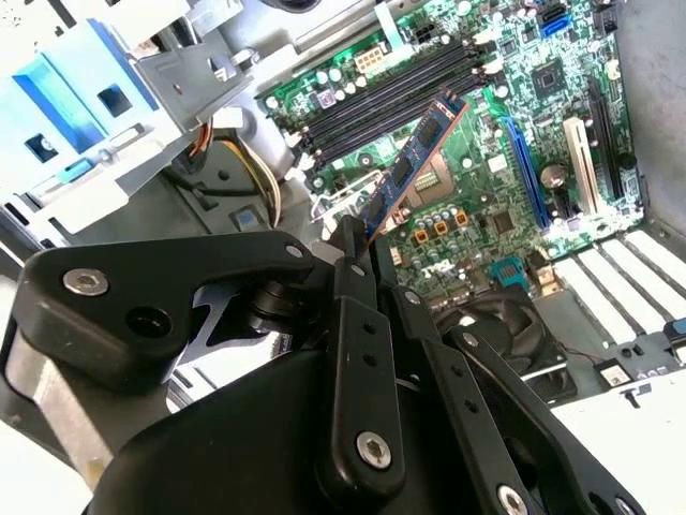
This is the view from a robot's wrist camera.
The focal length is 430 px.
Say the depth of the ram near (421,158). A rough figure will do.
0.15 metres

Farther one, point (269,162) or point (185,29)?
point (269,162)

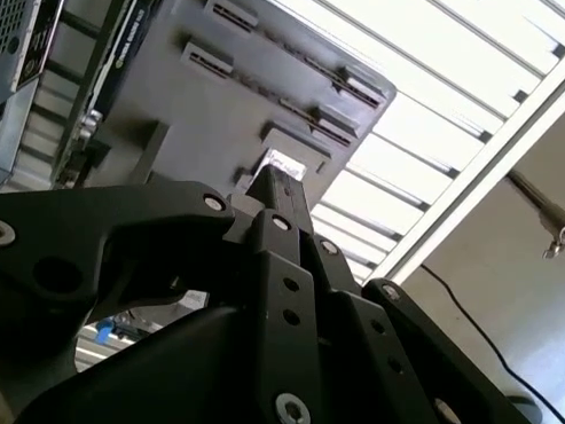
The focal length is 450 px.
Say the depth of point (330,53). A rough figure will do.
0.33 metres

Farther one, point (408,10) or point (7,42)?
point (408,10)

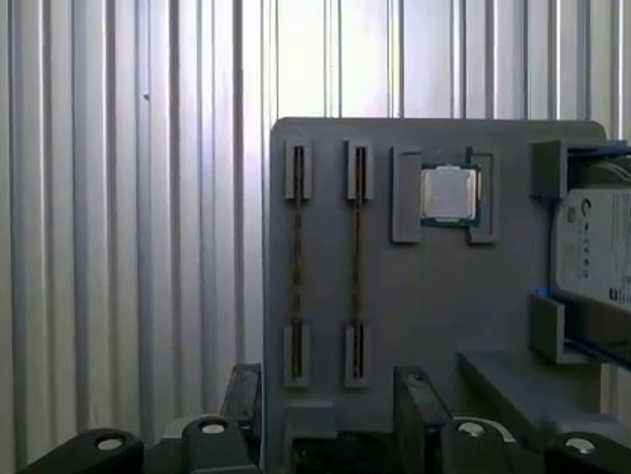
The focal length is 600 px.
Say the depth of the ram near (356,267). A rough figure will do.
0.37 metres

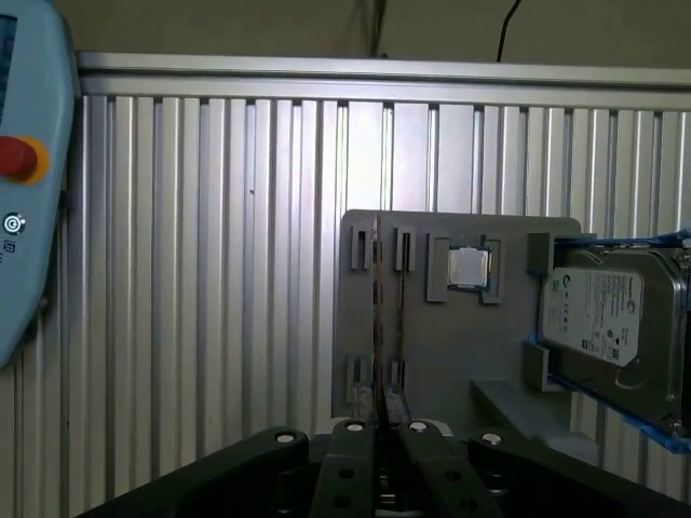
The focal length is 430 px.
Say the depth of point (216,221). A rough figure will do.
0.37 metres

